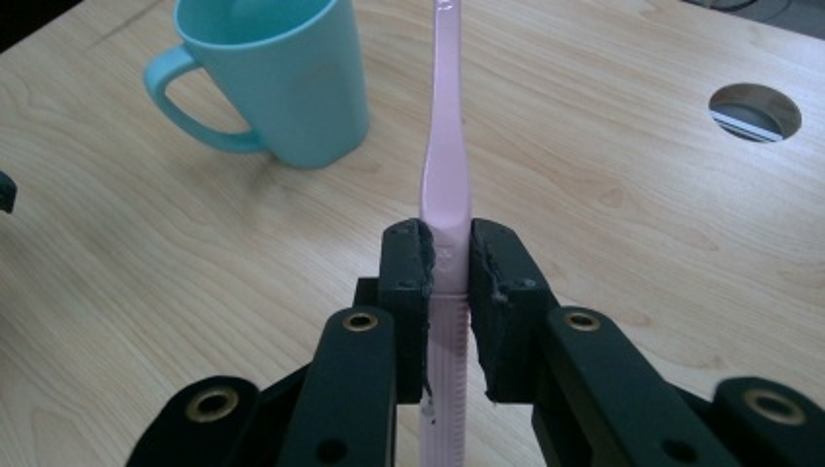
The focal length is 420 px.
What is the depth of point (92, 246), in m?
0.269
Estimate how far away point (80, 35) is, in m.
0.382
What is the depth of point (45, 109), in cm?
33.7
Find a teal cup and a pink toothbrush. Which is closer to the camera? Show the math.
Teal cup: pixel (277, 49), depth ~ 19.1 cm
Pink toothbrush: pixel (444, 179), depth ~ 9.0 cm
Comparison: 9.0 < 19.1
Closer: pink toothbrush
